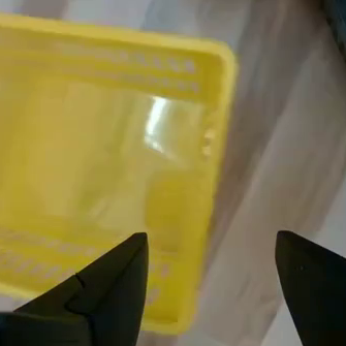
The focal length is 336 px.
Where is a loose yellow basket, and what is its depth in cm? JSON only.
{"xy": [48, 169], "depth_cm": 19.6}
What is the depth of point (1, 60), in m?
0.177
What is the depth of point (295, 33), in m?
0.171
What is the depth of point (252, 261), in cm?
18.5
